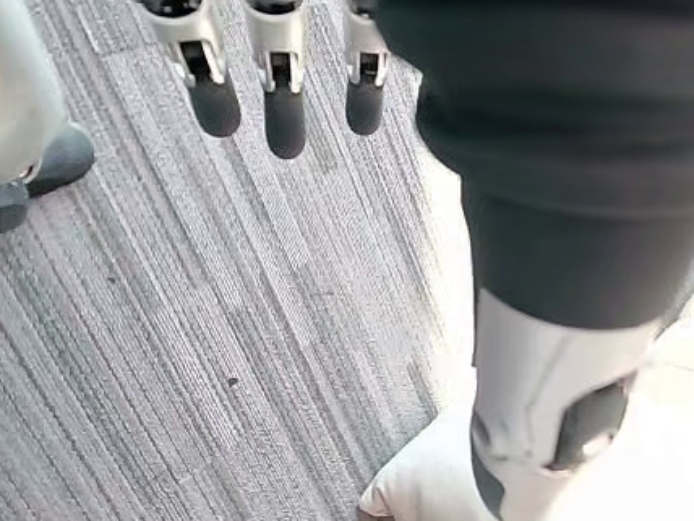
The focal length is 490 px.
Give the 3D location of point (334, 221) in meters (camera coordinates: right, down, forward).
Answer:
(-0.017, -0.057, 0.702)

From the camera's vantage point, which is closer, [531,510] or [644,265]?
[644,265]

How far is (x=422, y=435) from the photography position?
0.78 meters

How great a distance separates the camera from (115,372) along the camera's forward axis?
0.56 meters

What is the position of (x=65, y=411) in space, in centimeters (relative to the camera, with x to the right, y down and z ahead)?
(-29.3, 15.6, 53.5)

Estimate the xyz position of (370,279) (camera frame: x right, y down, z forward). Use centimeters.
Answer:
(3.6, 2.8, 73.3)

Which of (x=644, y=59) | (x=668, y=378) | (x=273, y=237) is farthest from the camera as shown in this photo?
(x=668, y=378)

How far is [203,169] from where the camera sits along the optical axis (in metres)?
0.60

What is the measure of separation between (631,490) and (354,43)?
627 millimetres

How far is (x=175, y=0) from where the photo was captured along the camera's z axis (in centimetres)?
11.1

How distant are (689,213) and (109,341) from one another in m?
0.59

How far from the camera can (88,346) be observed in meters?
0.55

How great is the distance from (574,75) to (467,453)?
73.4cm

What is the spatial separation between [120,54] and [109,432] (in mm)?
416

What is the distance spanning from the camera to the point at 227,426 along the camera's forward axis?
0.62 meters

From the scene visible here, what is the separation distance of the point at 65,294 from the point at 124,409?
0.14m

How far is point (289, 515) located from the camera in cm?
66.9

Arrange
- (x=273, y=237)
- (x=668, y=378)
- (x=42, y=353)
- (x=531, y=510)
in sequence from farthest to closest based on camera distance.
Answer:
(x=668, y=378), (x=273, y=237), (x=42, y=353), (x=531, y=510)

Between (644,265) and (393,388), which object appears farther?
(393,388)

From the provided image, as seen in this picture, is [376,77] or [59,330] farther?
[59,330]

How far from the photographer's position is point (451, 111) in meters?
0.06

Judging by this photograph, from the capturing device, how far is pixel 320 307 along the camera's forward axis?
691mm
